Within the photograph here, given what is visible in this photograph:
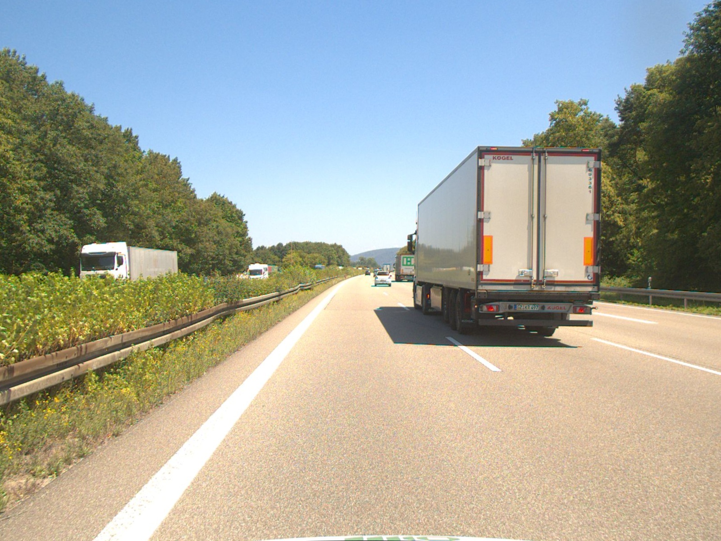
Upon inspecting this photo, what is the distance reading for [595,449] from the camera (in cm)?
638

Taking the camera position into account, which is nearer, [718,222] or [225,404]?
[225,404]

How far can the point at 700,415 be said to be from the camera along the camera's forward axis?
7.95 m

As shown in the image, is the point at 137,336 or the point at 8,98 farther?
the point at 8,98

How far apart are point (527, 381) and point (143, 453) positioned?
602 centimetres

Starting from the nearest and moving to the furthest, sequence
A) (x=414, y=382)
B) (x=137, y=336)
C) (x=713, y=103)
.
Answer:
(x=137, y=336) → (x=414, y=382) → (x=713, y=103)

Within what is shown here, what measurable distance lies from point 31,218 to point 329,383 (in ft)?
200

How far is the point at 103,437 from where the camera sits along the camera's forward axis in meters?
6.62

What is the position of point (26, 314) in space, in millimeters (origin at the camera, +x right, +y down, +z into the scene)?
(-2926, 369, 6389)

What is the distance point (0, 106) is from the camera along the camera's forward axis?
184 feet

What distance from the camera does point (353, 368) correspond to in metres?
11.5

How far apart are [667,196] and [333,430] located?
1802 inches

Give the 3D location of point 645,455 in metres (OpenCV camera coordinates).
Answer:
(2.42, 1.49, 6.16)

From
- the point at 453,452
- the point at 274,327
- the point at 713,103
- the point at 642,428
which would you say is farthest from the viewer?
the point at 713,103

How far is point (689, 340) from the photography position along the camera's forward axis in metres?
16.9

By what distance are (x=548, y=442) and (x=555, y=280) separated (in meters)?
8.01

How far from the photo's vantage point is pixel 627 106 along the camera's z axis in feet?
250

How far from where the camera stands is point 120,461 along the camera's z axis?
5855 millimetres

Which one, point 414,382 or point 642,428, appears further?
point 414,382

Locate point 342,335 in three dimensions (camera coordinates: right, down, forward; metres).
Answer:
(-0.43, 1.48, 17.39)

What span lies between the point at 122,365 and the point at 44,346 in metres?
2.36

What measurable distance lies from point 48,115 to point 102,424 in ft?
231

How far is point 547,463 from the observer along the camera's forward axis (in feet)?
19.3
